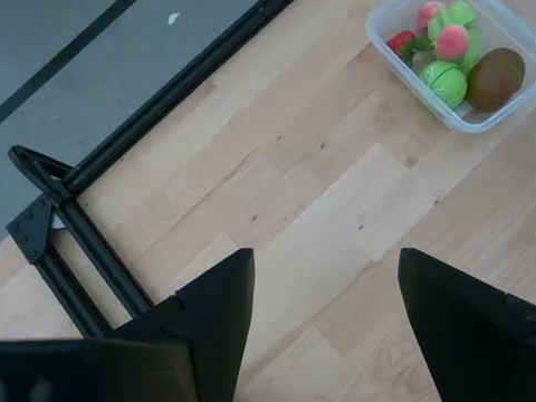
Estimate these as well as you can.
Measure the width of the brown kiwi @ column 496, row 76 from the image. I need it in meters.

0.046 m

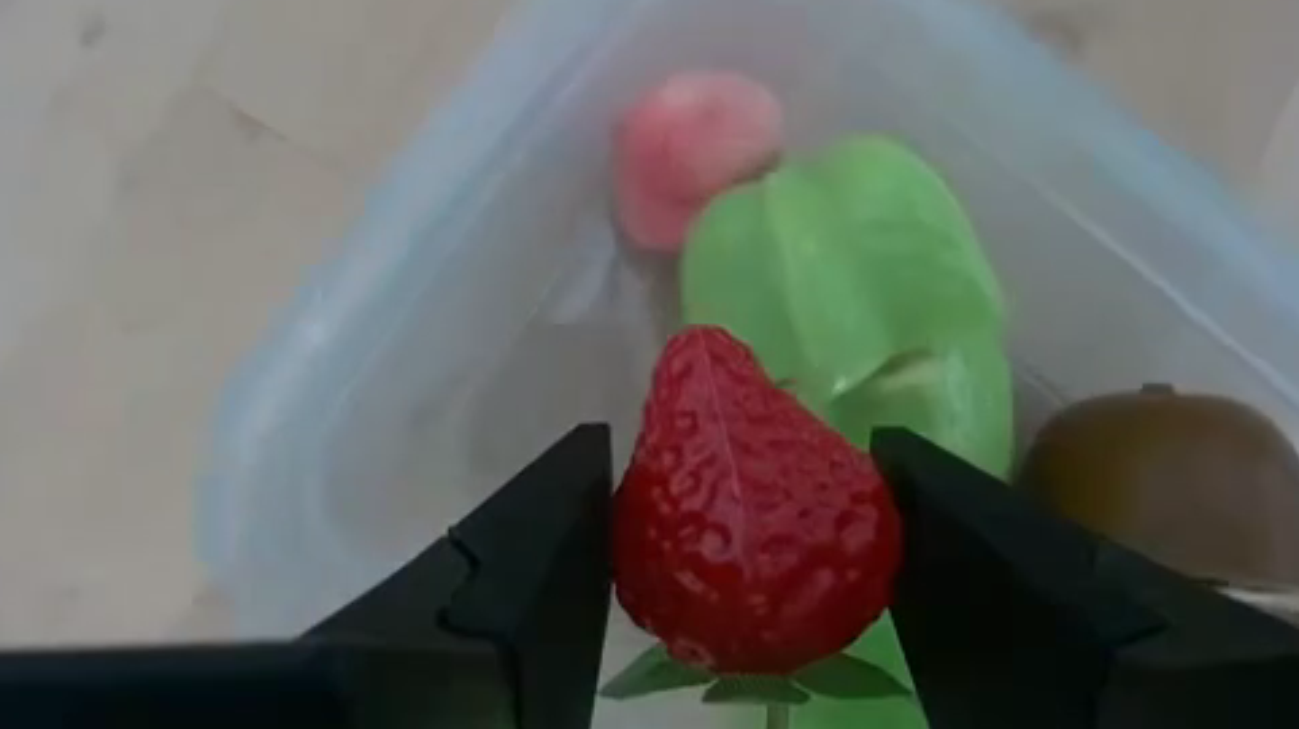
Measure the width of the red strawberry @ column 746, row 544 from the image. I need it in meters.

0.029 m

